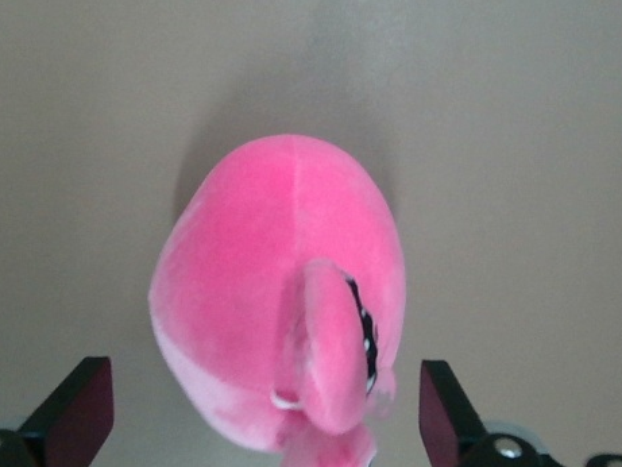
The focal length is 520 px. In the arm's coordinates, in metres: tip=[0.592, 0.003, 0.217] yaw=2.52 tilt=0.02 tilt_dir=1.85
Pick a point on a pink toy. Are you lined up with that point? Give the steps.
Pink toy: pixel (277, 290)
Going straight down, the gripper lands at: (275, 327)
Gap right in the picture ≈ 0.001 m
Gap up in the picture ≈ 0.014 m
Picture right, in the arm's axes = (cos(yaw), sin(yaw)) = (cos(2.52), sin(2.52)) = (-0.813, 0.582)
Picture up, in the arm's axes = (-sin(yaw), cos(yaw)) = (-0.582, -0.813)
Move = gap right × picture right + gap up × picture up = 0.001 × (-0.813, 0.582) + 0.014 × (-0.582, -0.813) = (-0.009, -0.011) m
Goal = tip + move = (0.592, 0.003) + (-0.009, -0.011) = (0.583, -0.008) m
Distance to move = √((-0.009)² + (-0.011)²) = 0.014 m
Lined up (within 0.02 m)? 0.014 < 0.02, so yes
